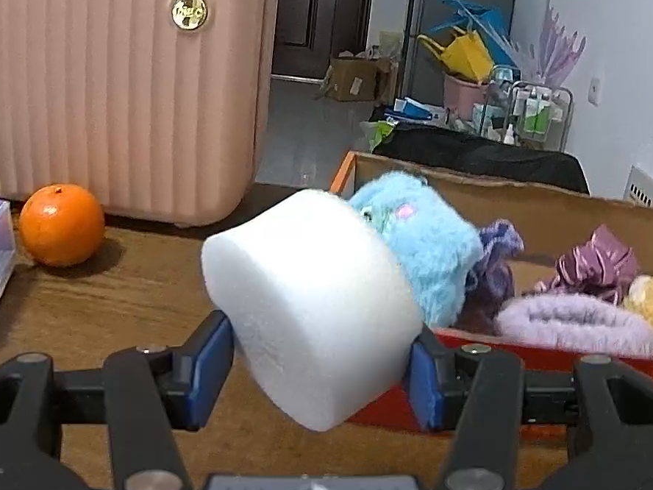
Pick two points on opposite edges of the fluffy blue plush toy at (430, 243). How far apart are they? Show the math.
True size ≈ 7.3 cm
Edge pixels: (387, 174), (464, 297)
Size in the image = √((464 − 387)² + (297 − 174)²) = 145 px
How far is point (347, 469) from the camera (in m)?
0.23
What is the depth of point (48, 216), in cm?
34.4
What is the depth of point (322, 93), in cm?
423.3
